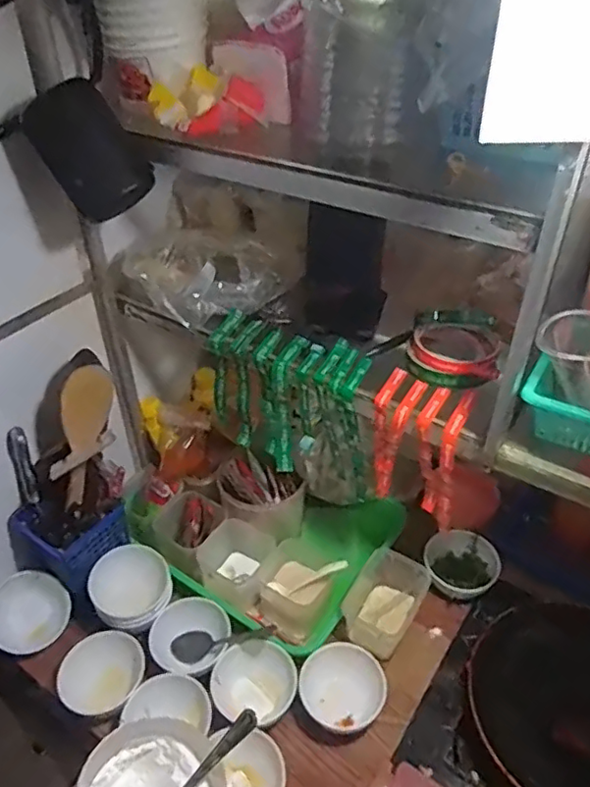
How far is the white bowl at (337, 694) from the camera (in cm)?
67.0
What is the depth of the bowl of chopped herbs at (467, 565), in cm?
78.2
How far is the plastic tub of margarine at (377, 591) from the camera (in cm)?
74.1
